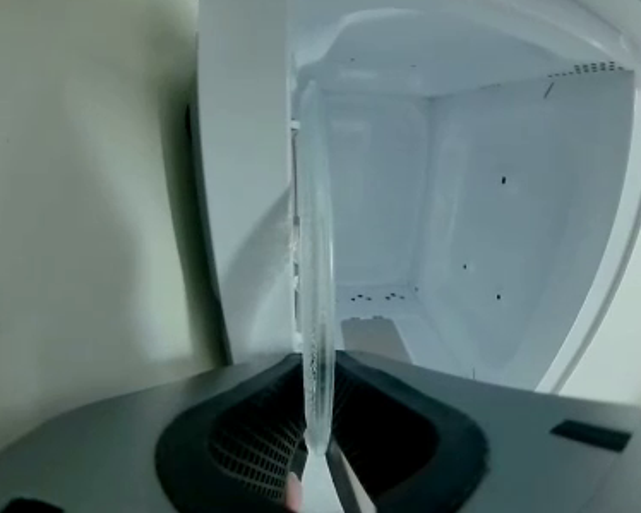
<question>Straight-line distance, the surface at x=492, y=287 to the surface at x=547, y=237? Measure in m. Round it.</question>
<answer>Close to 0.08 m.</answer>
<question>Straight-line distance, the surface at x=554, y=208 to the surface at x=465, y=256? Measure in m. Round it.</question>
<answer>Close to 0.12 m.</answer>
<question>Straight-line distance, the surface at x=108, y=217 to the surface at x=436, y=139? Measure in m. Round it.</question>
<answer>Close to 0.34 m.</answer>
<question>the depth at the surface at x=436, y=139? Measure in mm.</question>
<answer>That's 289 mm.</answer>
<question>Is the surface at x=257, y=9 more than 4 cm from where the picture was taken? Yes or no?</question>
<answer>yes</answer>
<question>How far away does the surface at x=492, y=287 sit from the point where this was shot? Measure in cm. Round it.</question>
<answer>That's 22 cm.</answer>
